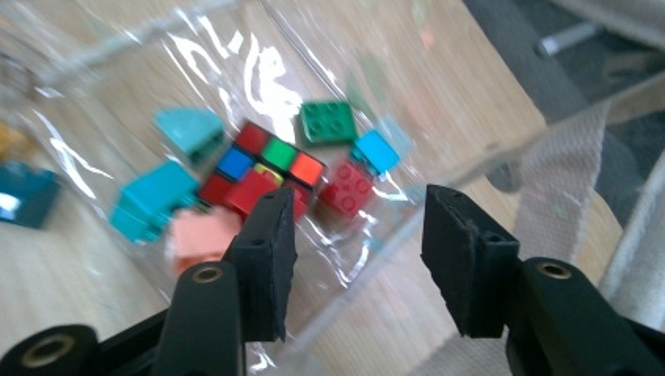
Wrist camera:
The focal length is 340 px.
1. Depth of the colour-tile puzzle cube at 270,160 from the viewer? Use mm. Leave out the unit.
193
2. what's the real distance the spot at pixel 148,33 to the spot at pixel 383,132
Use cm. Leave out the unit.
20
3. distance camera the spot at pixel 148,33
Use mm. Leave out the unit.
252
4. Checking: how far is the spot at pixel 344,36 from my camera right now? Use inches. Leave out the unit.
12
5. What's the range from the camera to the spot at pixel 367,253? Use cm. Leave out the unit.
25
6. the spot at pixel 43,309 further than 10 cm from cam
Yes.
